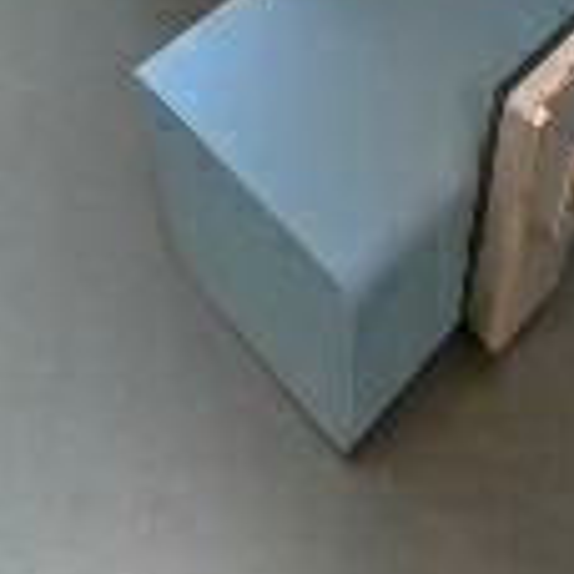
What depth would a depth sensor at the camera report for point column 62, row 269 in cm? -> 14.7
What depth would a depth sensor at the camera report for point column 143, row 506 in cm? -> 12.5
What depth would a depth sensor at the camera report for point column 183, row 163 in cm? -> 12.5
